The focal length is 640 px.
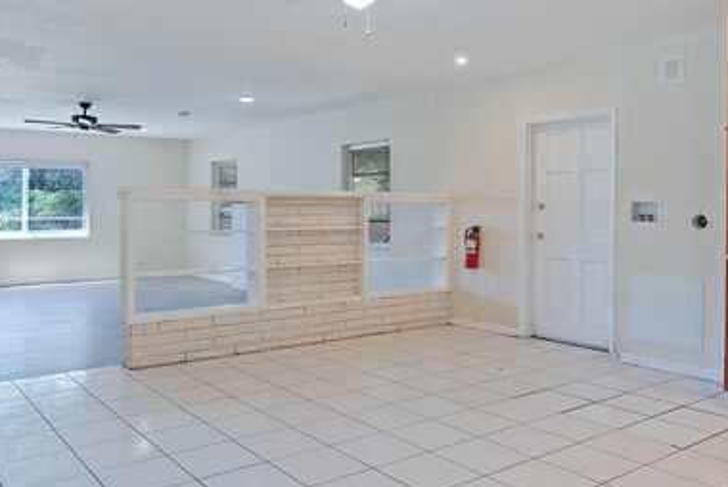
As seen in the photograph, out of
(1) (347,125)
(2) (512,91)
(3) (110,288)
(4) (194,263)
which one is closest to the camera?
(2) (512,91)

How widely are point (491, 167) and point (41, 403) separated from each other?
4.34 meters

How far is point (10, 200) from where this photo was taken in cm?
989

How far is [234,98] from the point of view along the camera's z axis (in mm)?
7424

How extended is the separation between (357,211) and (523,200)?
5.08 feet

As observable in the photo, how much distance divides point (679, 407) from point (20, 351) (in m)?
4.96

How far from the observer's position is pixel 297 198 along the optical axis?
5.76 m

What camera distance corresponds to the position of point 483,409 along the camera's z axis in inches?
153

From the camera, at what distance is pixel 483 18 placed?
4341 millimetres

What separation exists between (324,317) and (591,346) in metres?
2.33

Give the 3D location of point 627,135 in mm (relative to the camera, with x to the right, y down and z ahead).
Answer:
(2059, -854, 5142)

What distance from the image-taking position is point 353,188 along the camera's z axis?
814cm

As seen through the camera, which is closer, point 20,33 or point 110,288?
point 20,33

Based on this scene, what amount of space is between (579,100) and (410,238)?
249 centimetres

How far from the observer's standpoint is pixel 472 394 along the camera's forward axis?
13.8 ft

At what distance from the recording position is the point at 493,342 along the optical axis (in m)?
5.83

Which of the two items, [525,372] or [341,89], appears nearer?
[525,372]

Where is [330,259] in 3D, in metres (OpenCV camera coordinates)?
(-0.32, 0.15, 6.01)

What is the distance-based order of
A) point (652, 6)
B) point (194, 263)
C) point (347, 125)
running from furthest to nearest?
point (194, 263) → point (347, 125) → point (652, 6)

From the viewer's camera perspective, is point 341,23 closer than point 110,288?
Yes

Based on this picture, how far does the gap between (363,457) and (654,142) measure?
338 cm

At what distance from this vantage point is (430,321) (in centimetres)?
664

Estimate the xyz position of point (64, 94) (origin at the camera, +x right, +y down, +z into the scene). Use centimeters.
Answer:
(-337, -167, 701)
